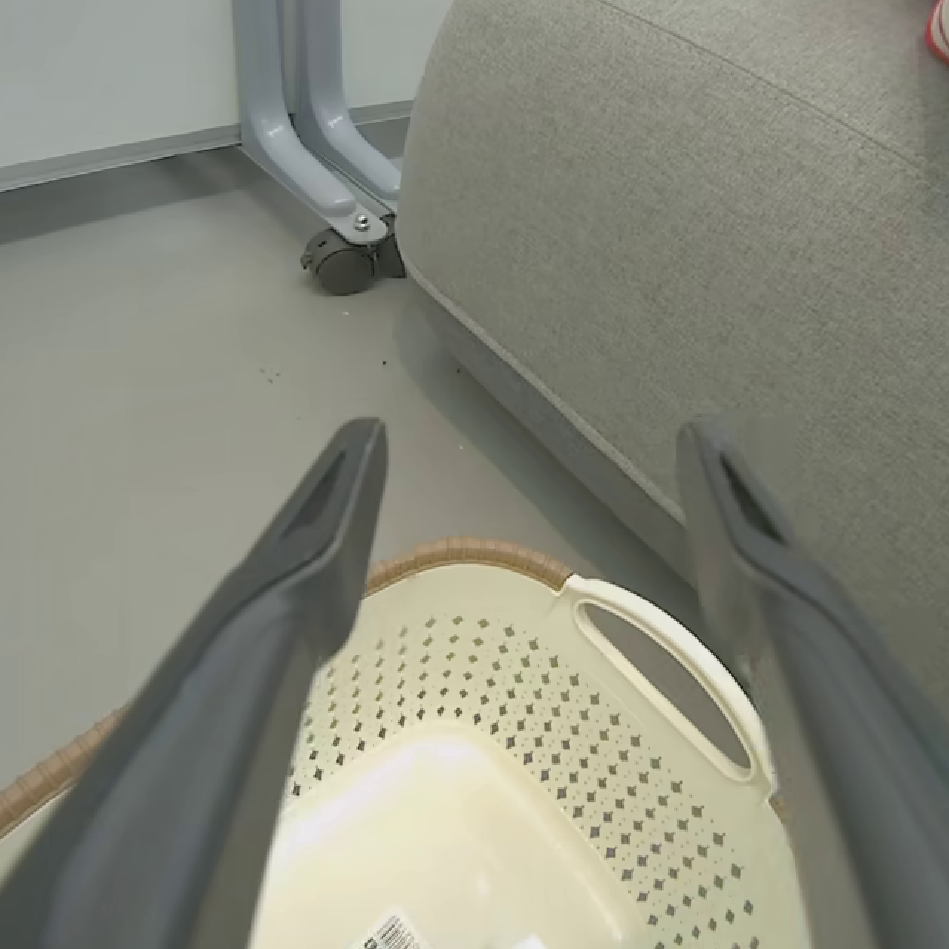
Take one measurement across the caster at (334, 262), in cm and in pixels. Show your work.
Actual size ≈ 6.5 cm
Edge pixels: (307, 249), (373, 282)
Size in pixels = √((373 - 307)² + (282 - 249)²) = 74 px
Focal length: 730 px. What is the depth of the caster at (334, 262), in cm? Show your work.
Depth = focal length × actual size / size in pixels = 730 × 6.5 / 74 = 64.1 cm
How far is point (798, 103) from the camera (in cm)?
31.7
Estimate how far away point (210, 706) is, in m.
0.065
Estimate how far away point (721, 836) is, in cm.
30.5
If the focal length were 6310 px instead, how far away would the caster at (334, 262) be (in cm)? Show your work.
Depth = focal length × actual size / size in pixels = 6310 × 6.5 / 74 = 554.3 cm
